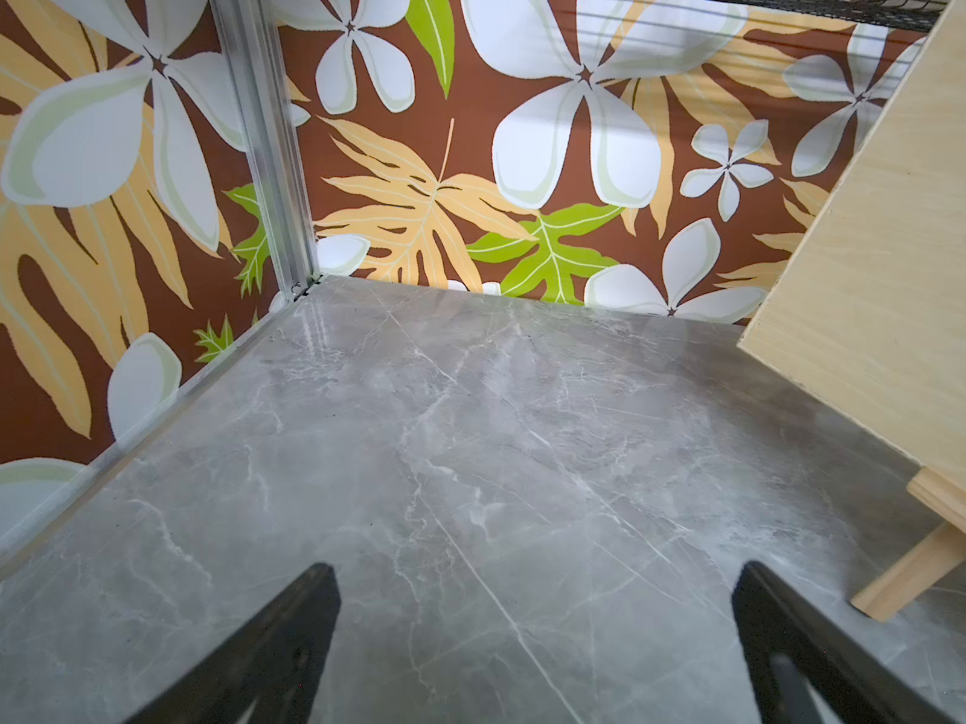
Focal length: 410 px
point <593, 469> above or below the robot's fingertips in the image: Above
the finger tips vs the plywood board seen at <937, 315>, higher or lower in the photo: Lower
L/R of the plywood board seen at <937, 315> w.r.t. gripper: Right
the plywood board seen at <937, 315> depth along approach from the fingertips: 13 cm
